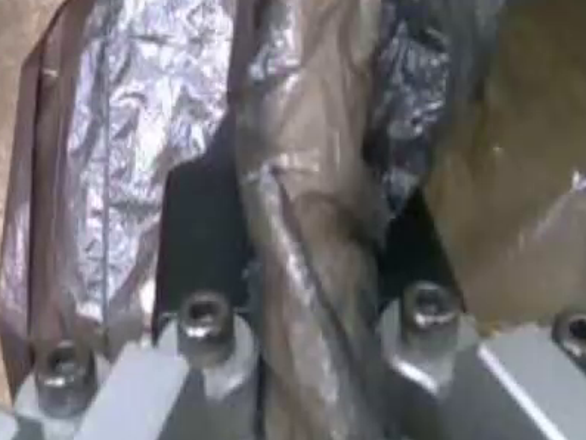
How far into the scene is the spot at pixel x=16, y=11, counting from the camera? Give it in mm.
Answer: 674 mm.
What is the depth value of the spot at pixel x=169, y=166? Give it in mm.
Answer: 134 mm.
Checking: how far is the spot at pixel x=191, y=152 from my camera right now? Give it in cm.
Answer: 13.4 cm.
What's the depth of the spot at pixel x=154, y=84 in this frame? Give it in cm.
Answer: 13.7 cm.
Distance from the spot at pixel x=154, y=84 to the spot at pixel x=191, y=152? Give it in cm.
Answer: 1.3 cm.
